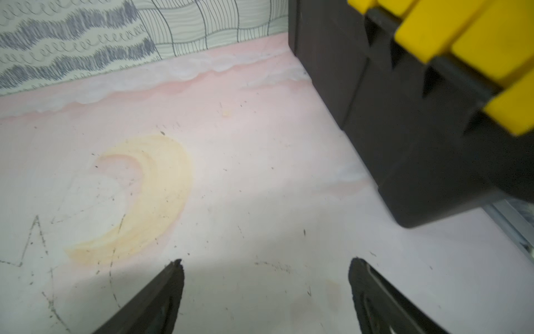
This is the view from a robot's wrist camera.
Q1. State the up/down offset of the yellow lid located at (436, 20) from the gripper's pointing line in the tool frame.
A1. 10.4 centimetres up.

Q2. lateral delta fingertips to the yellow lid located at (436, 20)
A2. 7.5 centimetres right.

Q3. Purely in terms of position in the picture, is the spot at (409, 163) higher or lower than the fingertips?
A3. Higher.

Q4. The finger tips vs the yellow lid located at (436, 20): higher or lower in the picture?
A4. Lower.

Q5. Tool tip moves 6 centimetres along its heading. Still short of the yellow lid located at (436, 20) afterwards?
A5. No.

